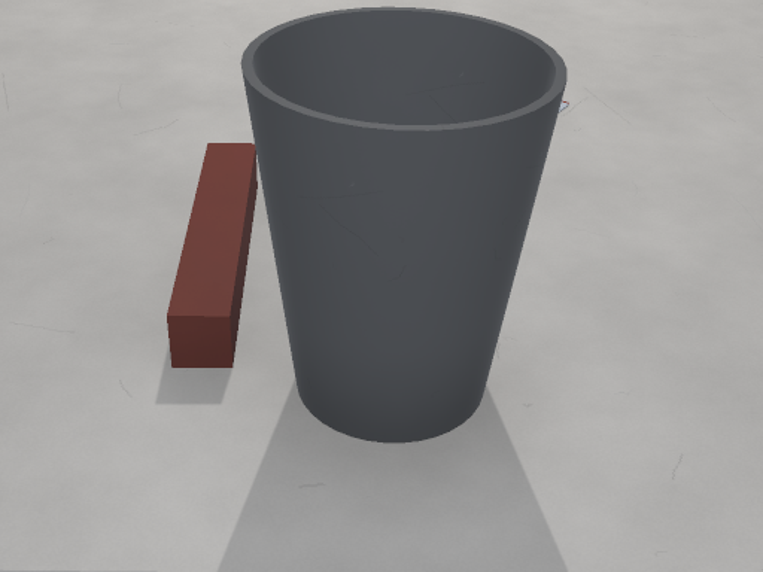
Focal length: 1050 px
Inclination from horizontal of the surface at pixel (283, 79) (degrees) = 83°
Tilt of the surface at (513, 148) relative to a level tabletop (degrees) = 83°
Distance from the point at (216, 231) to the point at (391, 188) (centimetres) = 13.8 centimetres
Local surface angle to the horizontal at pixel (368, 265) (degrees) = 83°
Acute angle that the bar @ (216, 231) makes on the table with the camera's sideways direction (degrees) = 88°
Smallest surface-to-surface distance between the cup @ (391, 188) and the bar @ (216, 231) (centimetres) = 1.9 centimetres
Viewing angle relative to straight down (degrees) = 56°
